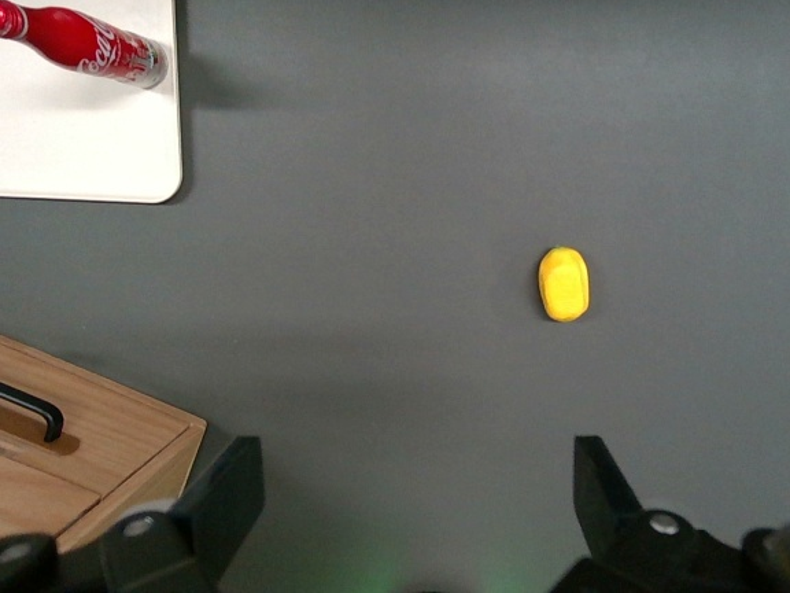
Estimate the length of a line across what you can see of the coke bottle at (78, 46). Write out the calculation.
True span ≈ 5.1 cm
Opposite edges: (71, 70), (89, 16)
Span in the image = √((89 − 71)² + (70 − 16)²) = 57 px
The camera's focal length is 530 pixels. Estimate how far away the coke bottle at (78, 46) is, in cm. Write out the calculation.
Distance = focal length × true span ÷ span in the image = 530 × 5.1 ÷ 57 = 47.4 cm
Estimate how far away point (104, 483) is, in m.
0.494
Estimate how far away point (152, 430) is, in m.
0.584
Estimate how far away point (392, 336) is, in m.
0.608
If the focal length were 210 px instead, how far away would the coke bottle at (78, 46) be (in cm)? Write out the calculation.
Distance = focal length × true span ÷ span in the image = 210 × 5.1 ÷ 57 = 18.8 cm
